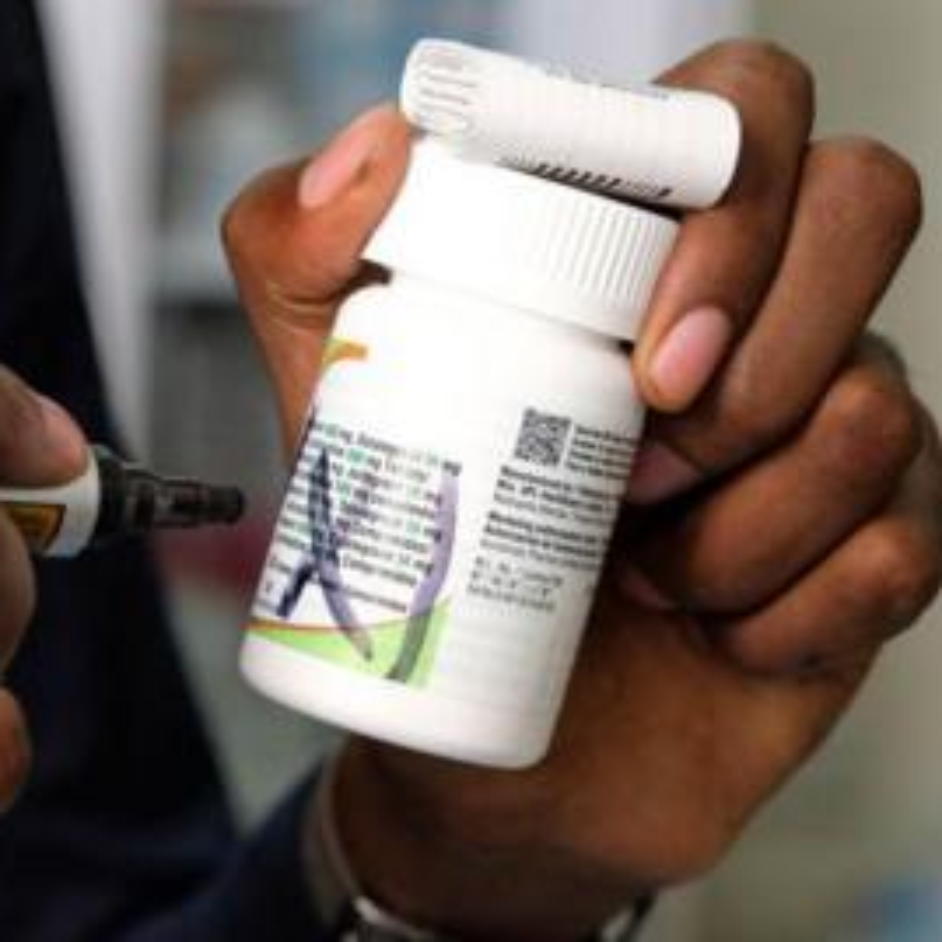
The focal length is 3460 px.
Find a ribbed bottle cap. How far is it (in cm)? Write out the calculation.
Location: (523, 243)
Opposite edges: (393, 208), (656, 278)
Size in the image = sqrt((656 - 393)**2 + (278 - 208)**2) = 272 px
Actual size ~ 3.8 cm
Distance from the camera = focal length * actual size / size in the image = 3460 * 3.8 / 272 = 48.3 cm
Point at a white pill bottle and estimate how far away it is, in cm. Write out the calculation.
Location: (460, 467)
Opposite edges: (390, 740), (544, 180)
Size in the image = sqrt((544 - 390)**2 + (740 - 180)**2) = 581 px
Actual size ~ 8.0 cm
Distance from the camera = focal length * actual size / size in the image = 3460 * 8.0 / 581 = 47.6 cm
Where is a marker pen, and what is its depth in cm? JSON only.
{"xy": [26, 509], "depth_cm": 46.0}
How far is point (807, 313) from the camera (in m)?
0.506
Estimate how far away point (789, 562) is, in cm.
52.7
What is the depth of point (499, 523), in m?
0.473
